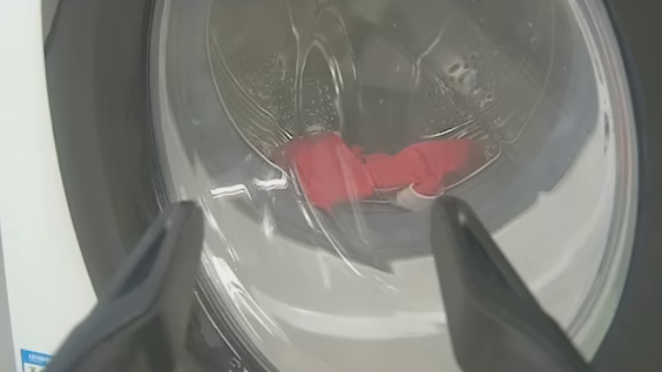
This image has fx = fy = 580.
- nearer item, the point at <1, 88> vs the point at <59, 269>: The point at <1, 88>
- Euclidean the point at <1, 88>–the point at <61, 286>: 18.7 cm
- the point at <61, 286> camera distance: 51.1 cm
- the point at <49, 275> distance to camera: 50.5 cm
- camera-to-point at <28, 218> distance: 47.6 cm
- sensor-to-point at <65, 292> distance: 51.3 cm
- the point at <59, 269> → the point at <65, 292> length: 2.6 cm
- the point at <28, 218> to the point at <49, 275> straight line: 5.9 cm
